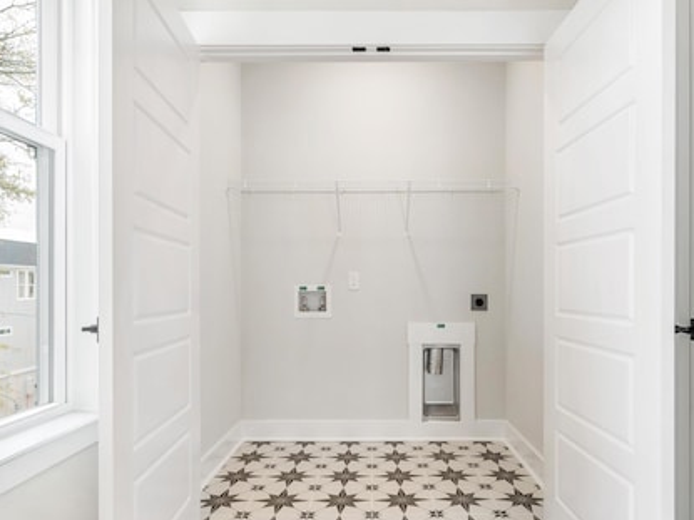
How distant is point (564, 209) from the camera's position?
2038 mm

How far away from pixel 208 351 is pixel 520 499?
1.86 m

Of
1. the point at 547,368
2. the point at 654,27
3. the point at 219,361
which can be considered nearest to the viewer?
the point at 654,27

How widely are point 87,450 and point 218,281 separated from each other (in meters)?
1.56

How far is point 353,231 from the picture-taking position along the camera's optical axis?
3.79 m

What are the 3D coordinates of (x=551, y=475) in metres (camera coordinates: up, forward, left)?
(-0.89, 2.13, -0.84)

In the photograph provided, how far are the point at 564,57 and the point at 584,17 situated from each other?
204 mm

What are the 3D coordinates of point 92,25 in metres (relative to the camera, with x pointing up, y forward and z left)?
(0.82, 1.94, 0.89)

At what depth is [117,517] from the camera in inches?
55.5

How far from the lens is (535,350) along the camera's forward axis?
305cm

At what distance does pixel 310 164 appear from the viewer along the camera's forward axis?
12.6 feet

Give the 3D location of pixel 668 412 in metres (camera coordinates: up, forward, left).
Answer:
(-0.40, 1.35, -0.84)

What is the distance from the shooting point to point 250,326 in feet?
12.5

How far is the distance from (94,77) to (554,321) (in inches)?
76.5

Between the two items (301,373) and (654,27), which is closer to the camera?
(654,27)

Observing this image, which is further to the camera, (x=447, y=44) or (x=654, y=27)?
(x=447, y=44)

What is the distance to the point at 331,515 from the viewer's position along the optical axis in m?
2.44

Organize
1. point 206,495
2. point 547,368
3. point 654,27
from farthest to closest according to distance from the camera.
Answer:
1. point 206,495
2. point 547,368
3. point 654,27

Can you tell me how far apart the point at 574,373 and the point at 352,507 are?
4.23 feet

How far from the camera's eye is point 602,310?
1689 mm

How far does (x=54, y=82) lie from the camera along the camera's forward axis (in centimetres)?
188

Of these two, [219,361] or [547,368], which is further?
[219,361]

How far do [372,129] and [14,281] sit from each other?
2678 mm
